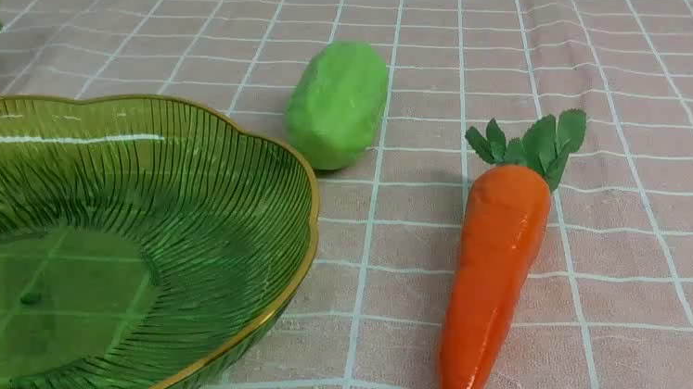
Camera-to-spot at 602,351 range? -> From where the picture was taken, the spot at 602,351 is about 13.0 inches away.
How far does the camera sit from the spot at 111,249? -> The spot at 111,249 sits 15.8 inches from the camera.
Estimate how far the spot at 111,249 lies from the spot at 85,118 in the physical scene. -> The actual distance between the spot at 85,118 and the spot at 111,249 is close to 3.3 inches.
I need to know which is nearer the camera, the spot at 85,118 or the spot at 510,257. -> Measured from the camera, the closer of the spot at 85,118 and the spot at 510,257 is the spot at 510,257.
How far away from the viewer does the spot at 264,325 sit? -> The estimated depth of the spot at 264,325 from the camera is 11.8 inches.
Next, the distance between the spot at 510,257 and the spot at 602,351. -> The distance of the spot at 510,257 from the spot at 602,351 is about 2.1 inches.
